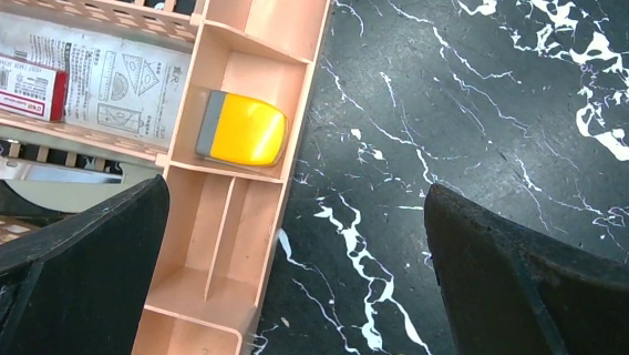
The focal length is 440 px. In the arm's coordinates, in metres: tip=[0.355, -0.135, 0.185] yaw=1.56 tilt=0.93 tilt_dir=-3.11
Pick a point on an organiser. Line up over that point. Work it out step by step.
Organiser: at (254, 24)
Where the gripper would land: (309, 178)
Error right in the image ≈ -0.042 m
Error up in the image ≈ 0.114 m
Image right, in the arm's axes = (cos(yaw), sin(yaw)) = (cos(1.56), sin(1.56)) = (0.011, 1.000)
Image up, in the arm's axes = (-sin(yaw), cos(yaw)) = (-1.000, 0.011)
Move = error right · image right + error up · image up = -0.042 · (0.011, 1.000) + 0.114 · (-1.000, 0.011) = (-0.114, -0.041) m
Goal = tip + move = (0.355, -0.135) + (-0.114, -0.041) = (0.241, -0.176) m
Distance to move = √((-0.114)² + (-0.041)²) = 0.121 m
Lined up before moving (within 0.02 m)? 0.121 ≥ 0.02, so no
